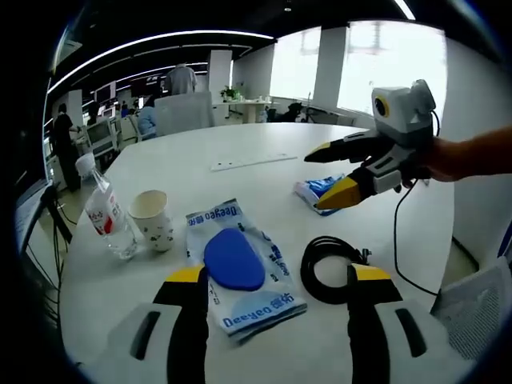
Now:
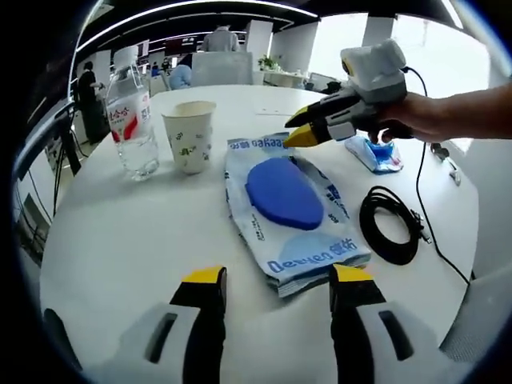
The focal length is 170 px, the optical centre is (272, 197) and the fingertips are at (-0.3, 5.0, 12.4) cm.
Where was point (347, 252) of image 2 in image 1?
[284, 305]
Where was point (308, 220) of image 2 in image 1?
[251, 284]
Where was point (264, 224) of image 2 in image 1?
[219, 291]
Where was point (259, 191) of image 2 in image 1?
[213, 265]
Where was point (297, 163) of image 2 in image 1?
[244, 229]
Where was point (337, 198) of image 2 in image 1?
[278, 257]
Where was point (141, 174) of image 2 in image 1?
[125, 254]
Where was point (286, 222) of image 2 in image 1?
[234, 288]
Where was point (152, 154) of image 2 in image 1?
[129, 238]
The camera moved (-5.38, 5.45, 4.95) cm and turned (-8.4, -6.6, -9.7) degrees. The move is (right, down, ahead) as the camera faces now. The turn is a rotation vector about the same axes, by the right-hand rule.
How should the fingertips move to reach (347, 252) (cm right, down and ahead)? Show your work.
Same point in image 1: (284, 305)
Lens distortion: too large to triangulate
Depth by eye ≈ 13.9 cm
Right of the camera ≈ 6.9 cm
Down from the camera ≈ 5.1 cm
From the fingertips = (right, down, depth) - fingertips = (6.9, 5.1, 13.9) - (-0.3, 5.0, 12.4) = (7.2, 0.1, 1.5) cm
If I closed now, would that point be between the fingertips? no
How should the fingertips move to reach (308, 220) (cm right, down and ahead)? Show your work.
Same point in image 1: (251, 284)
Lens distortion: too large to triangulate
Depth by eye ≈ 16.2 cm
Right of the camera ≈ 3.6 cm
Down from the camera ≈ 2.3 cm
From the fingertips = (right, down, depth) - fingertips = (3.6, 2.3, 16.2) - (-0.3, 5.0, 12.4) = (3.9, -2.7, 3.8) cm
If I closed now, would that point be between the fingertips? no
